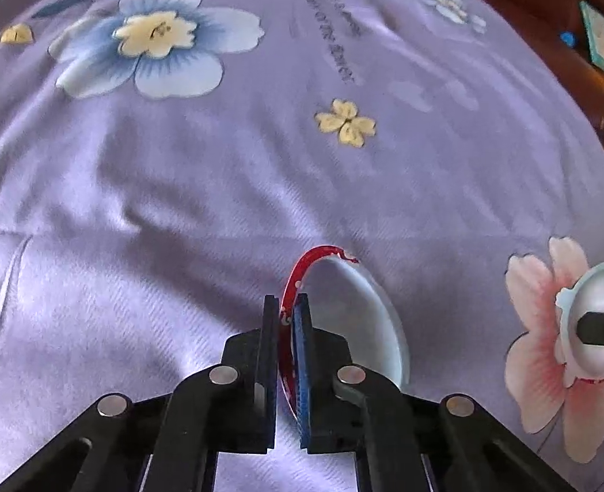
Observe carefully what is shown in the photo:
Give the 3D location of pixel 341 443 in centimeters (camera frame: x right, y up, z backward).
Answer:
(0.8, -4.1, -6.5)

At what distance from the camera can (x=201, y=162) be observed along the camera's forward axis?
0.587 ft

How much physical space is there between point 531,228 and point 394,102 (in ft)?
0.454

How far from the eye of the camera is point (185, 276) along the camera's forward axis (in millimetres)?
147

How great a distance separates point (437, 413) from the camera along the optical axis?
0.219 feet

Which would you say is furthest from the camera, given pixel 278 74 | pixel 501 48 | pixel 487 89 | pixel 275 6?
pixel 501 48

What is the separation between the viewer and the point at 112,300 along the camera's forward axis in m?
0.130

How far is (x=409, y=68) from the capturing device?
10.64 inches

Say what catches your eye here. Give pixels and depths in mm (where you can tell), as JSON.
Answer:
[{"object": "brown sofa", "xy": [581, 0]}, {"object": "purple flowered cloth", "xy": [178, 190], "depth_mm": 168}, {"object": "red-rimmed cup", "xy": [350, 323]}]

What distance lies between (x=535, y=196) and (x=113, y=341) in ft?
0.977

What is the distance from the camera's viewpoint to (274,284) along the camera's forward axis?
16.0 cm

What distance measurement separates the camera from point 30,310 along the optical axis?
122 mm

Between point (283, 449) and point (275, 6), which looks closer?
point (283, 449)

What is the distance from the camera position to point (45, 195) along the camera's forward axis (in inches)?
5.82

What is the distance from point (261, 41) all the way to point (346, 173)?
0.439ft

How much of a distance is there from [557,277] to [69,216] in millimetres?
308

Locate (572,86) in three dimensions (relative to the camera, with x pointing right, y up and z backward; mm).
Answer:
(658, 360, -601)

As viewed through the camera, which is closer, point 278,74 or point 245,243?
point 245,243
